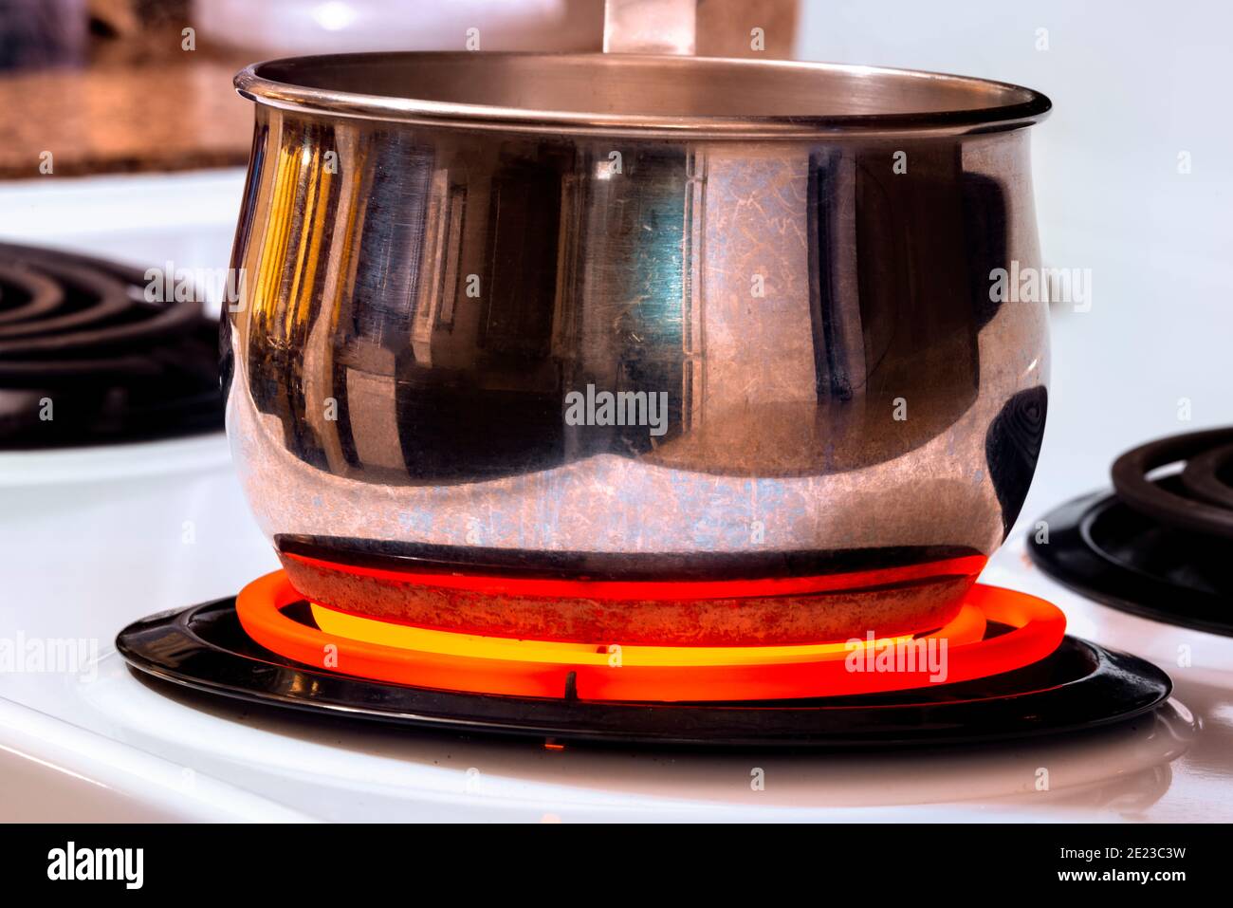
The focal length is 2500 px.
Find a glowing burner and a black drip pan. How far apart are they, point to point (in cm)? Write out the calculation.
Glowing burner: pixel (654, 664), depth ≈ 48.4 cm
Black drip pan: pixel (664, 724), depth ≈ 46.5 cm
Gap in the image plane ≈ 1.0 cm
Depth gap = 48.4 − 46.5 = 1.9 cm
Distance = √(gap in the image plane² + depth gap²) = √(1.0² + 1.9²) = 2.1 cm
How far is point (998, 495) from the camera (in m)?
0.50
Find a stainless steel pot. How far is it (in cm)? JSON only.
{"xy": [649, 303], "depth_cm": 45.6}
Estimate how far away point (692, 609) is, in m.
0.48
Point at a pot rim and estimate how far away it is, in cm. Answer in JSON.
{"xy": [660, 124], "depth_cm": 44.6}
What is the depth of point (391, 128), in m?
0.46
